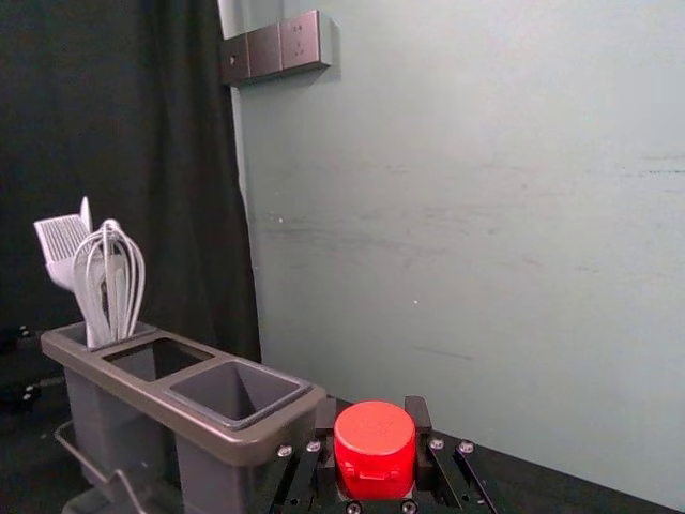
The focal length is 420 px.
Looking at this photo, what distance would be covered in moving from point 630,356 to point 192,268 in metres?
0.841

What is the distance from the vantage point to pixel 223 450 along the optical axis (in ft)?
0.599

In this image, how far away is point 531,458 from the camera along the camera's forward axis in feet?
2.336

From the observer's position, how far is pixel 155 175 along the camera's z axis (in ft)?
2.878

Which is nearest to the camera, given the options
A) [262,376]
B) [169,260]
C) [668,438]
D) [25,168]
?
[262,376]

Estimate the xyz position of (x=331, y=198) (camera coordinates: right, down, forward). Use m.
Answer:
(-0.021, -0.119, 0.846)

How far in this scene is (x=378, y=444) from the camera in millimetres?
130

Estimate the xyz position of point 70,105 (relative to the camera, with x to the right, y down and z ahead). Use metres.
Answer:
(-0.498, -0.280, 0.765)

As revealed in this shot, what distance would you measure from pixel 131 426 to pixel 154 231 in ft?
2.185

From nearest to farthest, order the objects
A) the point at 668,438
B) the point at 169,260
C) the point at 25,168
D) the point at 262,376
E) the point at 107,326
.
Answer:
the point at 262,376, the point at 107,326, the point at 668,438, the point at 25,168, the point at 169,260

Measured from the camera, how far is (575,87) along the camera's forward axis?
57.7 centimetres

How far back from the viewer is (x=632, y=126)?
0.549 metres

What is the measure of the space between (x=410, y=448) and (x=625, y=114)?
1.970 feet

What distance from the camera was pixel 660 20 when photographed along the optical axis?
51.3cm

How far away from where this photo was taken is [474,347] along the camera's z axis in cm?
73.3

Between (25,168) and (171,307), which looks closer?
(25,168)

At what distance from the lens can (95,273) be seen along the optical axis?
295 millimetres

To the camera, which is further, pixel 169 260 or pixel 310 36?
pixel 169 260

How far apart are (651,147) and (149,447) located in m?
0.658

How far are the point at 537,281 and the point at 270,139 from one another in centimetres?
60.0

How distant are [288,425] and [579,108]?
595 mm

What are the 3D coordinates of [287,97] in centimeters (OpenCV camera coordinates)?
(-11.1, -32.7, 85.9)
